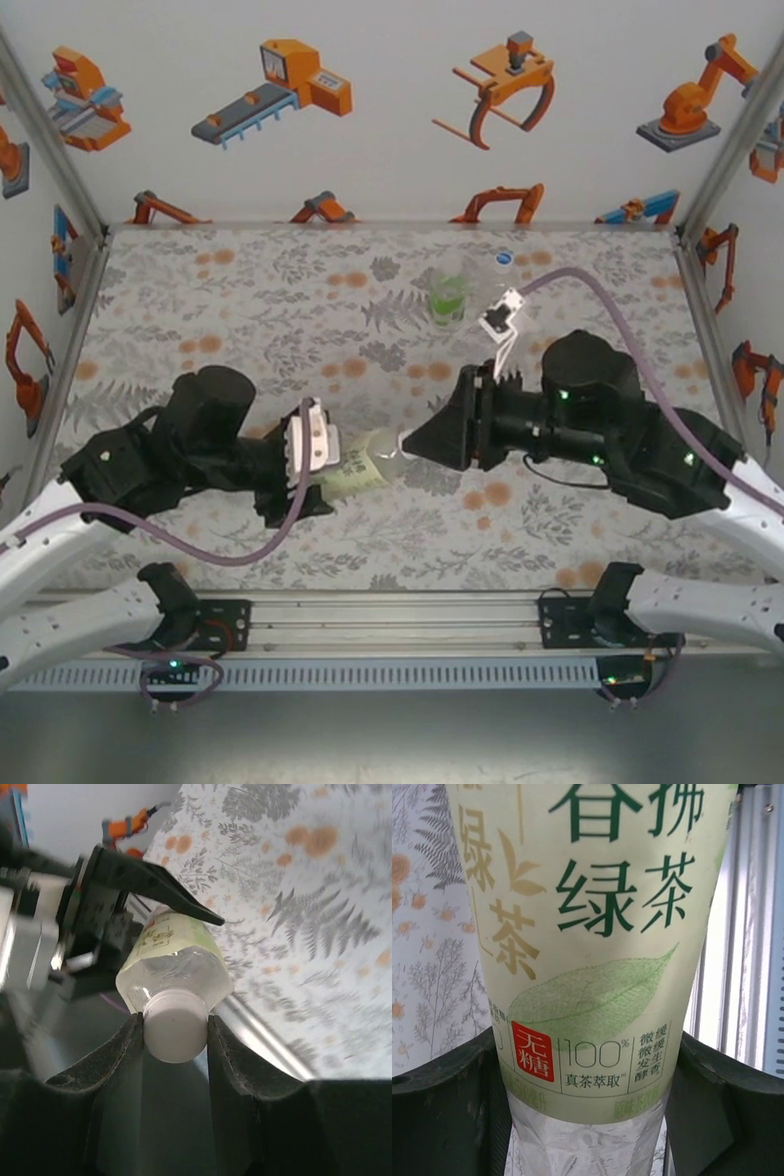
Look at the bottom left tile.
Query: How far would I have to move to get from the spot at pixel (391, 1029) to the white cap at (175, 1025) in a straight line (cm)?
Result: 34.1 centimeters.
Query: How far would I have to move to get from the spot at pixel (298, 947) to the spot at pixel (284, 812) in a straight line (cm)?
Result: 22.3 centimeters.
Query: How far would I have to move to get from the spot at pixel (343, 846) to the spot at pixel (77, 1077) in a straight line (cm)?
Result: 48.3 centimeters.
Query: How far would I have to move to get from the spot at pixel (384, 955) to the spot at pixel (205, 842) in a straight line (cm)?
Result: 37.8 centimeters.
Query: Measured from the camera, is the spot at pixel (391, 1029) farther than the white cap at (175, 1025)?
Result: Yes.
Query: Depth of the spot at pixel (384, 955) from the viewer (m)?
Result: 0.398 meters.
